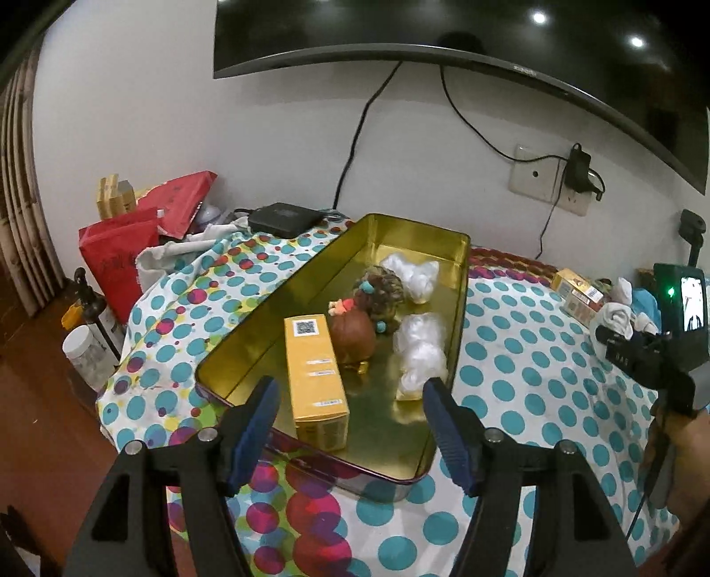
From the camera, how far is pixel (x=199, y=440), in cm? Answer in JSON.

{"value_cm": 6.8}

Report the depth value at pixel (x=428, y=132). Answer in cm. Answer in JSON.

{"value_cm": 37.0}

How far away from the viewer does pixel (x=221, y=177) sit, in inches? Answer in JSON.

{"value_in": 20.4}

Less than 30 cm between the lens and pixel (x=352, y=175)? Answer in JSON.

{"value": false}

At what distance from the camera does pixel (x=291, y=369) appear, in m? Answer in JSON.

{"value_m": 0.160}

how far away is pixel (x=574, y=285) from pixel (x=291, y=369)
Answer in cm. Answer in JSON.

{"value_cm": 41.2}

